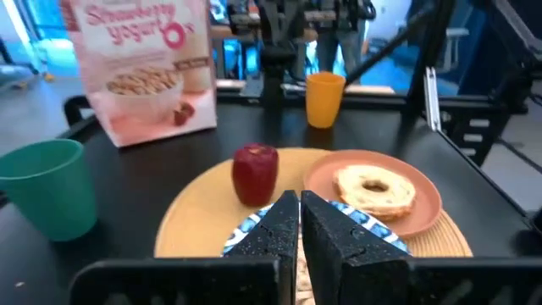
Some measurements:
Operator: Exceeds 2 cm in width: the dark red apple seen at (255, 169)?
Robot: yes
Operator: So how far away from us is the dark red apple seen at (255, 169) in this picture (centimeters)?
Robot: 33.7 cm
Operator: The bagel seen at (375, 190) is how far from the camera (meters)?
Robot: 0.401 m
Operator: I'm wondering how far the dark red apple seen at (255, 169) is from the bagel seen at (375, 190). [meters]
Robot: 0.186 m
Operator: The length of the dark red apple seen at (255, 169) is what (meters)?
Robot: 0.084 m
